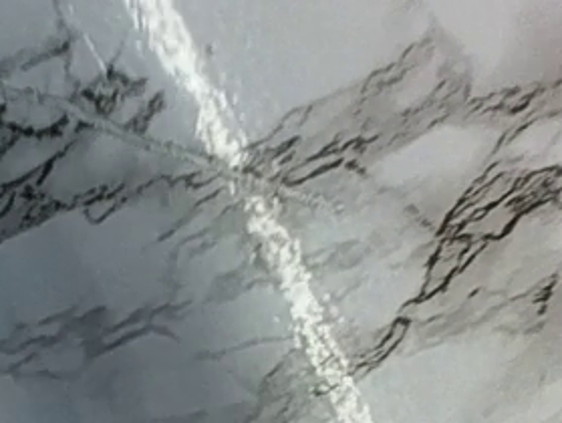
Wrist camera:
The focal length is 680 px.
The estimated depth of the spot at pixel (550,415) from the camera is 12.8 centimetres.
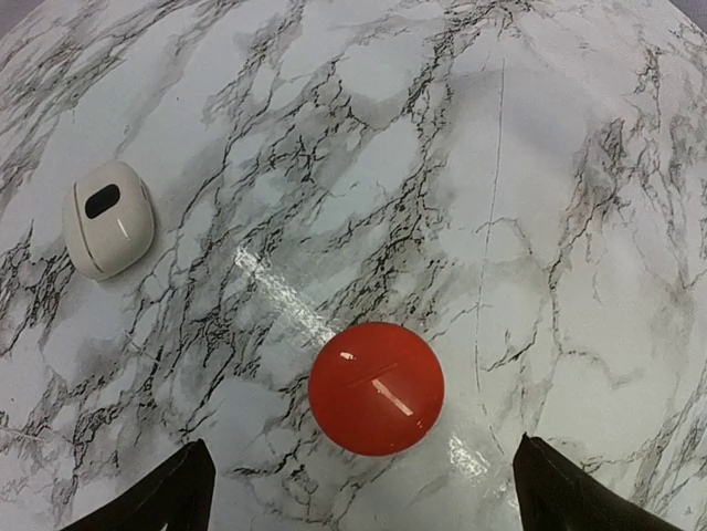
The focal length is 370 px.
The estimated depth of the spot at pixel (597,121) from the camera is 18.2 centimetres.
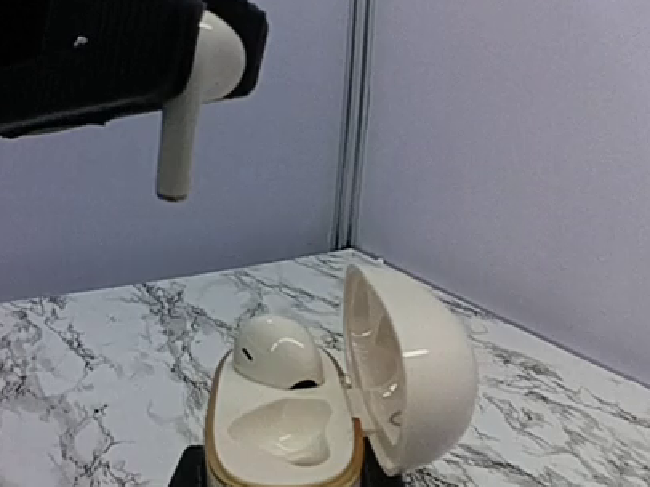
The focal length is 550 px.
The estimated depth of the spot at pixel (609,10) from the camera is 54.4 centimetres.
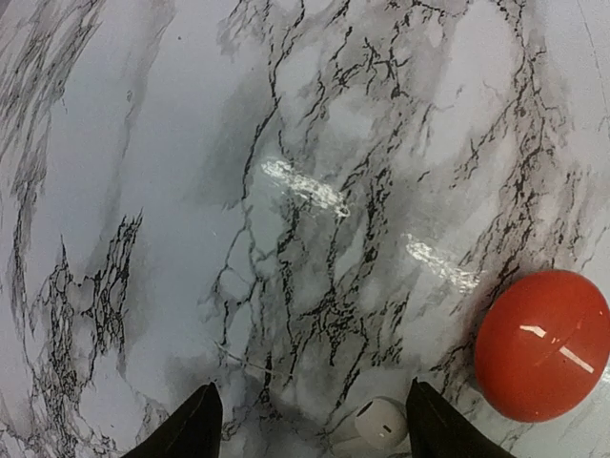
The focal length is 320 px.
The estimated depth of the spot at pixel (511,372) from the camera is 7.3 centimetres.
